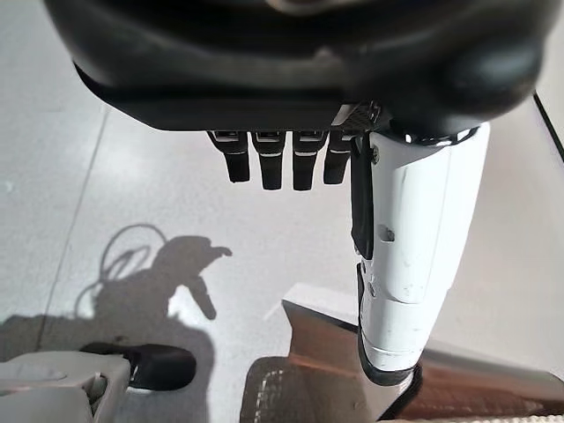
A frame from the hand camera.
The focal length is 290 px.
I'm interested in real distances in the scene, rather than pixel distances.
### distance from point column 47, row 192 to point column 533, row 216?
The distance is about 1652 millimetres.

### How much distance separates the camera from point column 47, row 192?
Depth: 499 millimetres.

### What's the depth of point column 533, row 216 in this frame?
1237 millimetres from the camera.

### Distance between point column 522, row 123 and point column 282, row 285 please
Looks like 1652 millimetres.

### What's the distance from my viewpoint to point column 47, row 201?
About 494 millimetres from the camera.

